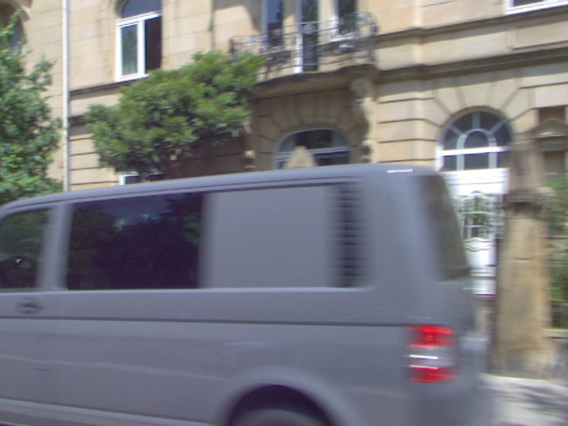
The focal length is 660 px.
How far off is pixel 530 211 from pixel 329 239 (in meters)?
4.53

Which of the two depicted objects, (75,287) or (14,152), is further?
(14,152)

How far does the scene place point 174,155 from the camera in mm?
12780

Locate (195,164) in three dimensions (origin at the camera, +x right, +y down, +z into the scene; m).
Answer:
(-2.13, -1.13, 15.71)

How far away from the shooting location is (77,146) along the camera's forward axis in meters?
17.1

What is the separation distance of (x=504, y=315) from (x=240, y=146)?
8705 mm

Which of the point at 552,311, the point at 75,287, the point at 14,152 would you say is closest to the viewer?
the point at 75,287

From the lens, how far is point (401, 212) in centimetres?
351

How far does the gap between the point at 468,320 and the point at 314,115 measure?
1119cm

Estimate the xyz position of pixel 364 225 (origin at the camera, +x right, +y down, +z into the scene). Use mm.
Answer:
(407, 62, 3581)

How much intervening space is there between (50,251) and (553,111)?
36.6 feet

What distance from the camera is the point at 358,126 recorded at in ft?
46.4

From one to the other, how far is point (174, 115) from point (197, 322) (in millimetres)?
9146

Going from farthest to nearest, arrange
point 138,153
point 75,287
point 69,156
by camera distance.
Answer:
point 69,156 → point 138,153 → point 75,287

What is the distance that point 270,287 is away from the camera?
3714 mm

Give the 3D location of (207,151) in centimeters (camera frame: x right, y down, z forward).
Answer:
(-156, -118, 1321)

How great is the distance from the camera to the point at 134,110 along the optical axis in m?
12.8

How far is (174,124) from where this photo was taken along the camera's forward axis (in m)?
12.4

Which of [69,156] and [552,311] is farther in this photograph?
[69,156]

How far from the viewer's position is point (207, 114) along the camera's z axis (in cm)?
1246

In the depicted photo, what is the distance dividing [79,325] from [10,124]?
8692 millimetres

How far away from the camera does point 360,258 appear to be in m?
3.53
